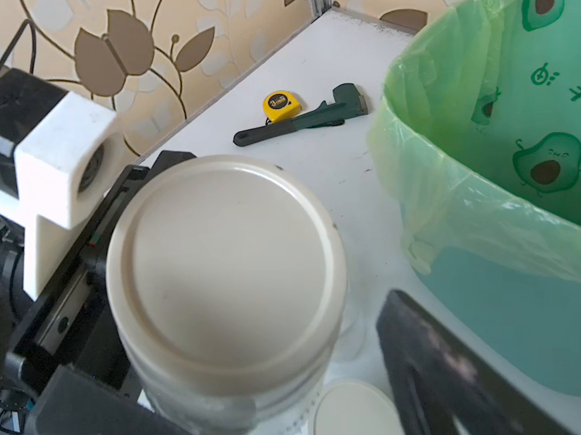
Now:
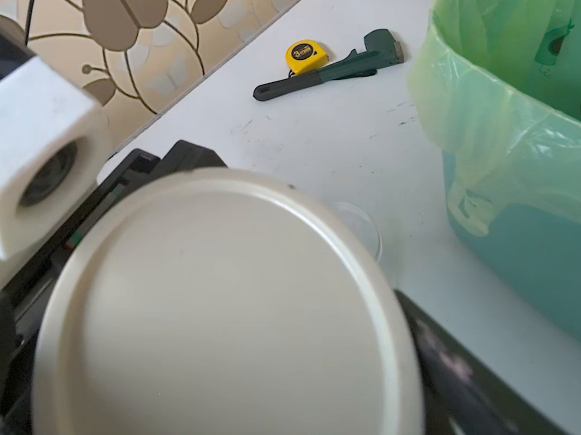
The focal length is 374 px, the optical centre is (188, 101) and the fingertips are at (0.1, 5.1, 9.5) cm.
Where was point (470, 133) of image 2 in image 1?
[415, 188]
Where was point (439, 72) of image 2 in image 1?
[389, 135]
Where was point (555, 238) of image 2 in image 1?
[487, 275]
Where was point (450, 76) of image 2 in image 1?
[398, 140]
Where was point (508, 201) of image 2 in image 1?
[444, 245]
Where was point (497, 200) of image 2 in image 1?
[436, 243]
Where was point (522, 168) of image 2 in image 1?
[453, 218]
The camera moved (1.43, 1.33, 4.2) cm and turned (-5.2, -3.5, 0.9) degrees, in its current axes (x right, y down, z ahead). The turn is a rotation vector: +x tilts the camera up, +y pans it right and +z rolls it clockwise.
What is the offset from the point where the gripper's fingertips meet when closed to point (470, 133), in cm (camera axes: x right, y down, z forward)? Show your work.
Match in image 1: (415, 188)
Lens distortion: small
Corrected for the turn = (415, 188) rotated by (5.2, 3.5, -0.9) degrees = (444, 152)
Disparity in x = 444 - 470 = -26 px
Pixels from centre = 444 - 188 = 256 px
Depth = (focal length × move right - pixels from centre × move ahead) / disparity = (374 × 1.43 - 256 × 4.2) / (-26) = (534.82 - 1075.2) / (-26) = -540.38 / (-26) = 20.8 cm
Right of the camera = (x - centre x) × depth / focal length = (470 - 188) × 20.8 / 374 = 15.7 cm
Down from the camera = (y - centre y) × depth / focal length = (133 - 101) × 20.8 / 374 = 1.8 cm
From the fingertips = (right, down, depth) - fingertips = (15.7, 1.8, 20.8) - (0.1, 5.1, 9.5) = (15.6, -3.3, 11.3) cm
Between the fingers? no
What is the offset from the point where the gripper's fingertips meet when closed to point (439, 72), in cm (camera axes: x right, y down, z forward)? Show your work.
Match in image 1: (389, 135)
Lens distortion: small, but non-square pixels can throw off triangulation
Estimated depth ≈ 22.8 cm
Right of the camera = (x - centre x) × depth / focal length = (439 - 188) × 22.8 / 374 = 15.3 cm
Down from the camera = (y - centre y) × depth / focal length = (72 - 101) × 22.8 / 374 = -1.8 cm
From the fingertips = (right, down, depth) - fingertips = (15.3, -1.8, 22.8) - (0.1, 5.1, 9.5) = (15.2, -6.9, 13.3) cm
Between the fingers? no
